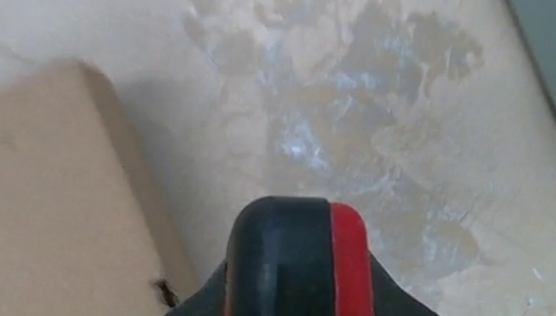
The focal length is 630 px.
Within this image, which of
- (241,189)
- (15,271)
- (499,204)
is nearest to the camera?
(15,271)

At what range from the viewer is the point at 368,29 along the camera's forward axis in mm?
252

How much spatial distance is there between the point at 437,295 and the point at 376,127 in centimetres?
7.5

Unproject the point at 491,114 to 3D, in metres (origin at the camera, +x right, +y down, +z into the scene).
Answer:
(0.093, -0.019, 0.265)

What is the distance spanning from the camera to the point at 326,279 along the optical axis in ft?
0.279

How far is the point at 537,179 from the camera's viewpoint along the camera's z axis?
0.271m

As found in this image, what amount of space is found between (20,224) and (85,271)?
2.3cm

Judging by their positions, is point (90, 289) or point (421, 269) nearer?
point (90, 289)

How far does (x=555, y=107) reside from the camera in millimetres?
270

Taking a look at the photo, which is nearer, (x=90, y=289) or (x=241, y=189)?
(x=90, y=289)

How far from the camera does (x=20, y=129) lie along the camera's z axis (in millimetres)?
190

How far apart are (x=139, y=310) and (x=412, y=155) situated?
129 millimetres

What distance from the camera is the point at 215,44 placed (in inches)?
9.45

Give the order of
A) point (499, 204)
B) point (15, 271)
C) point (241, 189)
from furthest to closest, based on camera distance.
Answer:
point (499, 204)
point (241, 189)
point (15, 271)

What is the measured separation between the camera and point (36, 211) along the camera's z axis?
18.4cm

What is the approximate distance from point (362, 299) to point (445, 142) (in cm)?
18.8

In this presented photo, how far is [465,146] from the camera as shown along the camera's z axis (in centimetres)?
26.3

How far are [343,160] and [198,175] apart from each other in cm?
5.8

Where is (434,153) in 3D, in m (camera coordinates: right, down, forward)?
(0.066, -0.002, 0.260)

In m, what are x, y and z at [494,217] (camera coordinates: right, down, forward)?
(0.094, 0.025, 0.267)

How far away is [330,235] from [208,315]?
0.069ft

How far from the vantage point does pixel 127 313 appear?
183 mm
